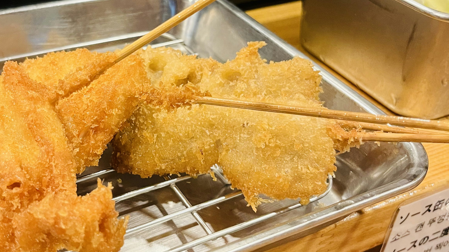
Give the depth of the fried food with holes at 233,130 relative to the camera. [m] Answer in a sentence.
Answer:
The fried food with holes at 233,130 sits about 0.304 meters away.
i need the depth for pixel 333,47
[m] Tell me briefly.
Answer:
Somewhere near 0.385 meters.
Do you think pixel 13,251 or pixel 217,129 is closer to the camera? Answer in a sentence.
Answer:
Pixel 13,251 is closer.
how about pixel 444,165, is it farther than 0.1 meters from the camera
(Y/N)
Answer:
Y
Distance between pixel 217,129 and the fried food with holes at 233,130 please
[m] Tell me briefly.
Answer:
Roughly 0.006 meters.
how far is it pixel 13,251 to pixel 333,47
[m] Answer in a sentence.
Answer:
It comes to 0.189 meters.
